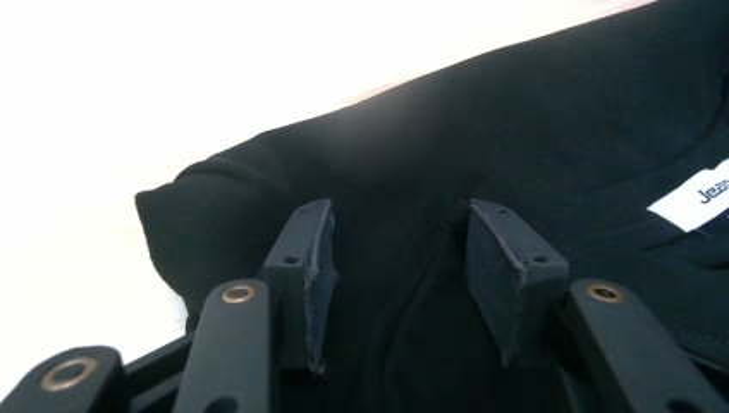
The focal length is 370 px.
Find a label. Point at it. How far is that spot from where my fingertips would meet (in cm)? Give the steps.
Where the fingertips would meet: pixel (396, 231), depth ~ 11.4 cm
Label: pixel (698, 197), depth ~ 15.0 cm
Forward = object depth - fingertip depth = 15.0 - 11.4 = 3.6 cm
Right of the fingertips ~ 12.6 cm
Down from the fingertips ~ -1.1 cm
Distance = sqrt(forward**2 + right**2 + down**2) = sqrt(3.6**2 + 12.6**2 + (-1.1)**2) = 13.2 cm
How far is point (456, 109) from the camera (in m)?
0.154
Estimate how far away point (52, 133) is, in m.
0.132
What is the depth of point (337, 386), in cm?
8.9
